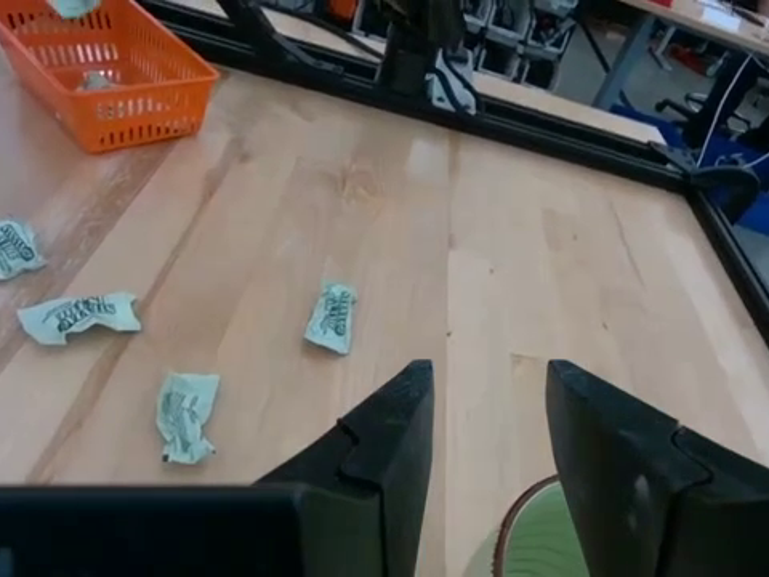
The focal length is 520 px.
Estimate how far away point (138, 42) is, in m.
0.462
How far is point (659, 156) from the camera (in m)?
0.645
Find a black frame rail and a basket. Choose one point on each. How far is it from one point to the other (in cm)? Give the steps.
Black frame rail: pixel (310, 66), depth ≈ 53.5 cm
Basket: pixel (112, 42), depth ≈ 46.7 cm
Difference in the image plane ≈ 16.4 cm
Depth difference = 53.5 − 46.7 = 6.8 cm
Total distance = √(difference in the image plane² + depth difference²) = √(16.4² + 6.8²) = 17.8 cm
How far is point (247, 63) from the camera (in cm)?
53.2
